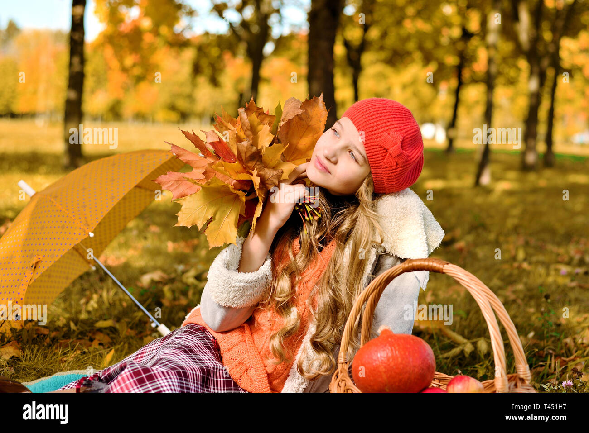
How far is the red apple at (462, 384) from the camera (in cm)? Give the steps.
Edge pixels: (447, 385), (483, 385)
Real size ≈ 13.0 cm
Size in pixels = 483 - 447 = 36 px
Focal length ≈ 500 px
Distance = focal length · real size / size in pixels = 500 · 13.0 / 36 = 180.6 cm
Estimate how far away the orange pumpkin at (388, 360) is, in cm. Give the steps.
Edge pixels: (351, 362), (435, 362)
Real size ≈ 30.1 cm
Size in pixels = 435 - 351 = 84 px
Distance = focal length · real size / size in pixels = 500 · 30.1 / 84 = 179.2 cm
